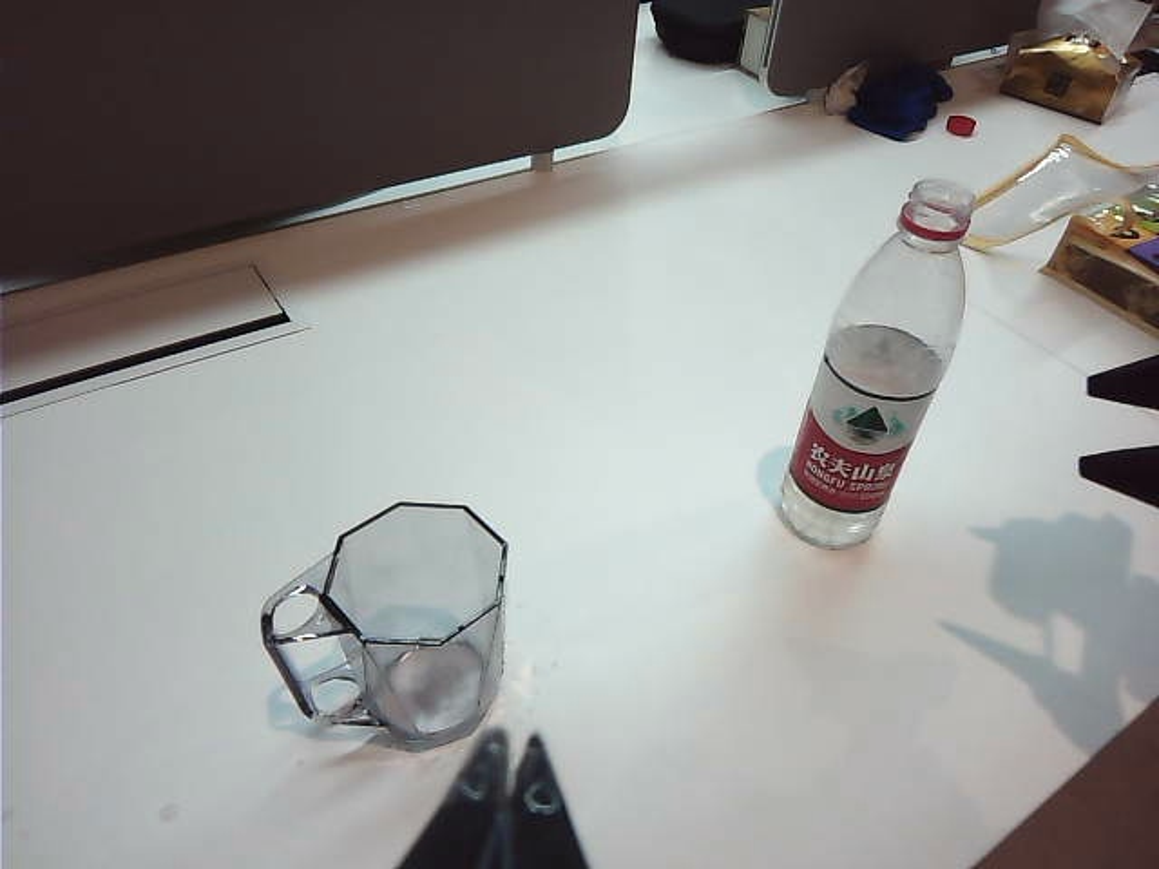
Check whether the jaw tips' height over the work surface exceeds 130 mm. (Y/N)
Y
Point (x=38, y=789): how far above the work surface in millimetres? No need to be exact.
Its height is 0 mm.
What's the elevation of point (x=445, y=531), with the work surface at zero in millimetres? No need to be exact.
Its height is 89 mm.
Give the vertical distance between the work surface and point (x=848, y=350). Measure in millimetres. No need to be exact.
Its height is 149 mm.
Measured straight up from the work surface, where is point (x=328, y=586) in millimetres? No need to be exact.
Its height is 101 mm.
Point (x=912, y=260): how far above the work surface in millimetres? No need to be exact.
Its height is 196 mm.
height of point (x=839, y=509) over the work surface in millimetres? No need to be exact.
It's 38 mm up.
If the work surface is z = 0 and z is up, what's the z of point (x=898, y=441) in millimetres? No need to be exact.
Its height is 96 mm.
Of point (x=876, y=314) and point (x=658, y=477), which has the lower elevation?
It's point (x=658, y=477).
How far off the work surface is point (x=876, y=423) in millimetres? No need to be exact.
Its height is 111 mm.
